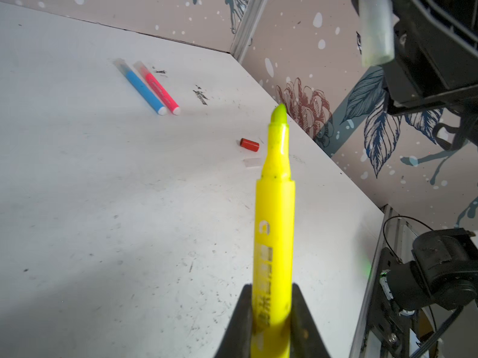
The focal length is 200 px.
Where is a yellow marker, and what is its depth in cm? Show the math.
Pixel: (275, 185)
Edge pixels: (254, 232), (293, 233)
Size in pixels = sqrt((293 - 254)**2 + (233 - 232)**2) = 39 px
Real size ~ 1.4 cm
Distance = focal length * real size / size in pixels = 200 * 1.4 / 39 = 7.2 cm
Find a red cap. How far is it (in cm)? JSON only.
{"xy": [249, 145], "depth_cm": 41.7}
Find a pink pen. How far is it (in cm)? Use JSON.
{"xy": [154, 84], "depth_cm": 37.6}
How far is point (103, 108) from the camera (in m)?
0.30
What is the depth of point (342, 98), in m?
0.61
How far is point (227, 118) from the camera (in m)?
0.45
